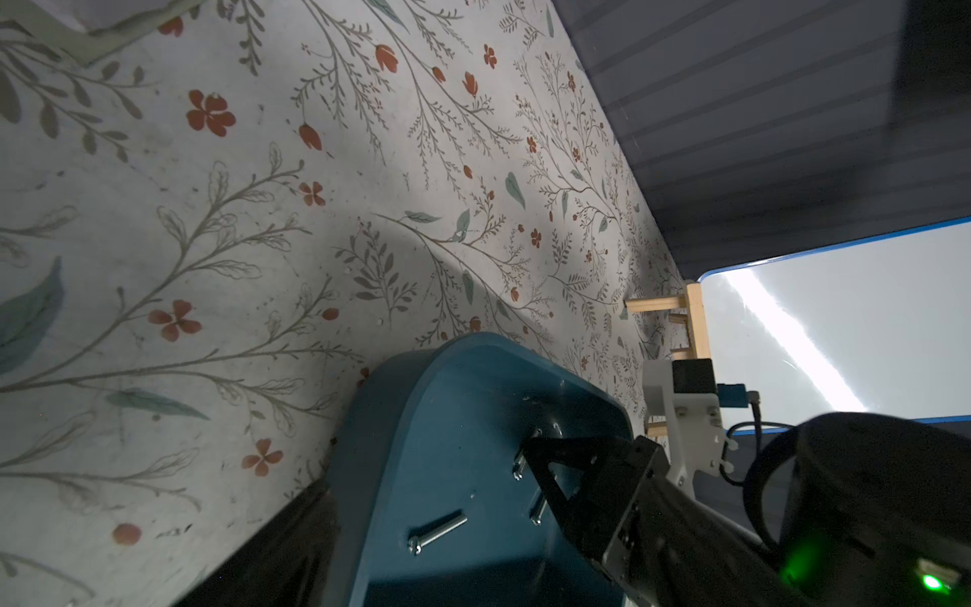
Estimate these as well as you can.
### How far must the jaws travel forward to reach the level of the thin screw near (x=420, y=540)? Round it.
Roughly 5 cm

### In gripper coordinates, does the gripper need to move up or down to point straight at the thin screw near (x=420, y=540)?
Down

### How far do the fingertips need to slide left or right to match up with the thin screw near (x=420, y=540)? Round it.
Left: 4 cm

